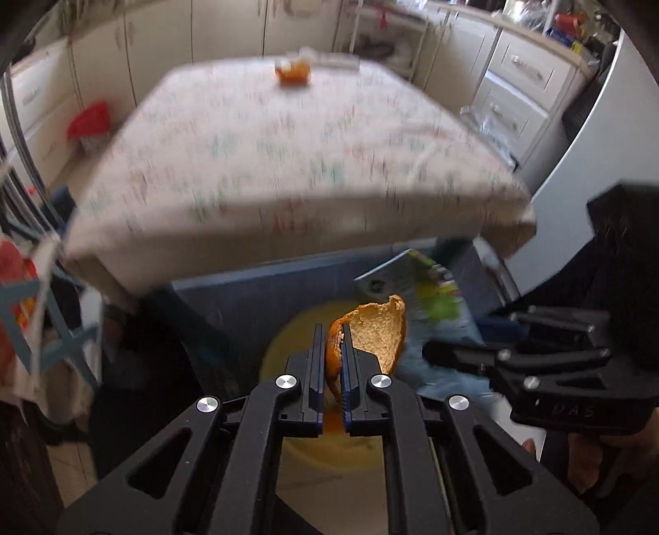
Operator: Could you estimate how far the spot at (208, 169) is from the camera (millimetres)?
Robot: Depth: 180 millimeters.
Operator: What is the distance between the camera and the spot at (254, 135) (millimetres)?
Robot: Roughly 218 millimeters.
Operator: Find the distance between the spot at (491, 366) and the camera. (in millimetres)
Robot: I'd estimate 93 millimeters.
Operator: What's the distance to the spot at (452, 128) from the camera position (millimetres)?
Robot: 306 millimeters.
